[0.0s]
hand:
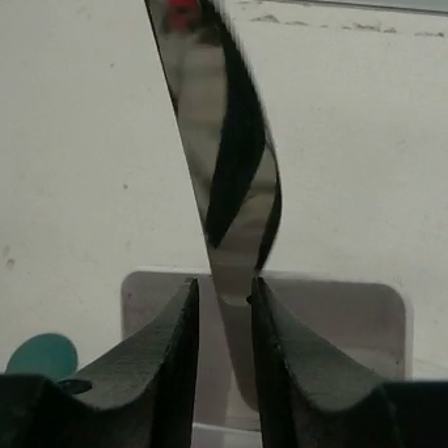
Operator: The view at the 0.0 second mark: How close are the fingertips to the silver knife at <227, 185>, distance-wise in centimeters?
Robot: The Euclidean distance from the gripper fingertips to the silver knife at <227, 185> is 4cm.
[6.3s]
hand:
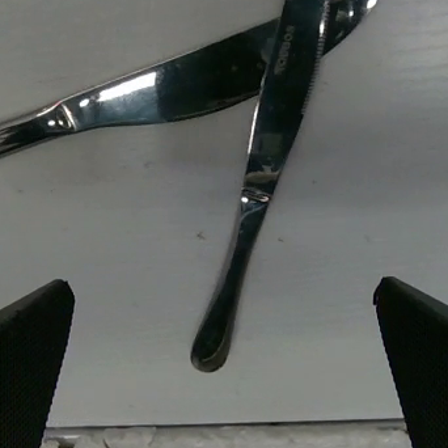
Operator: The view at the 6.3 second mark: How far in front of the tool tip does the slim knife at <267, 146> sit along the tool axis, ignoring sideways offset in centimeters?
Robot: Looking down the gripper's axis, the fingertips are behind the slim knife at <267, 146> by 6cm.
